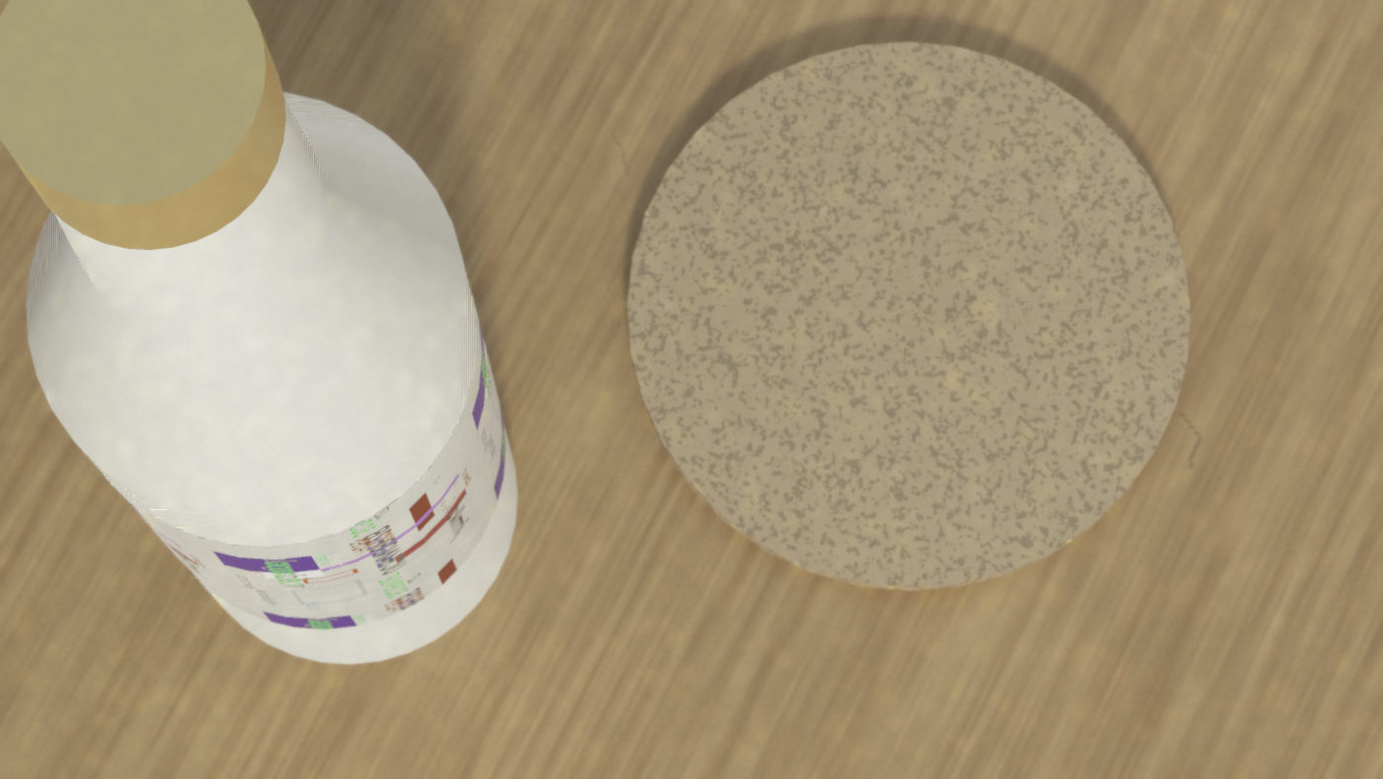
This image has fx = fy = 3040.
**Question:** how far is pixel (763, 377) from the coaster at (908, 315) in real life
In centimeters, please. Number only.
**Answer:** 2.9

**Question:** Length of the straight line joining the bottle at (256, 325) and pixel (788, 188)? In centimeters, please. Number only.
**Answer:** 20.1

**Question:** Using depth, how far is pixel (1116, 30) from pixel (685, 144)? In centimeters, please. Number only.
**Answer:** 8.4

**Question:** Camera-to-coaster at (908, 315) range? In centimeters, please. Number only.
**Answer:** 55.3

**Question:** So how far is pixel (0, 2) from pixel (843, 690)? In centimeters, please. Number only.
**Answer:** 20.3

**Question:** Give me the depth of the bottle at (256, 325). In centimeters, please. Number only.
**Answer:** 37.2

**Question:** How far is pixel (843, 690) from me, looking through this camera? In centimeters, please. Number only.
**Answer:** 54.1

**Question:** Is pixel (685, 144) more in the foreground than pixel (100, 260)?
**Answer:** No

